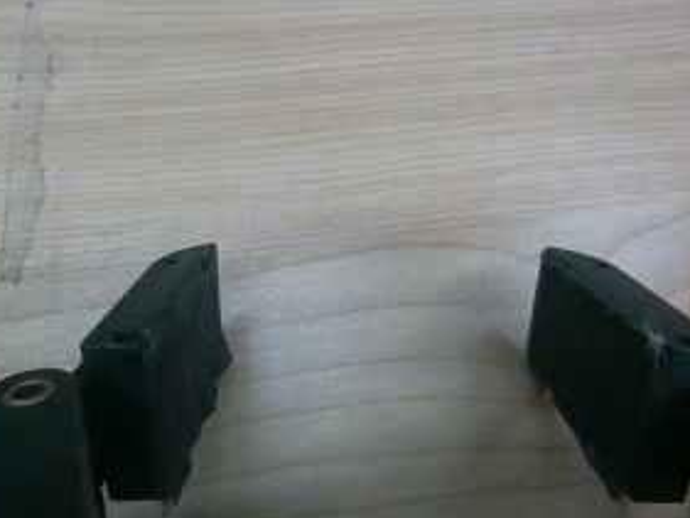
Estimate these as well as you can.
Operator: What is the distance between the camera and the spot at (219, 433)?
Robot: approximately 10 cm
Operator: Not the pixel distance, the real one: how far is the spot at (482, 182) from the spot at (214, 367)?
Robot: approximately 7 cm
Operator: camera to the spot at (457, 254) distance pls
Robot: approximately 12 cm
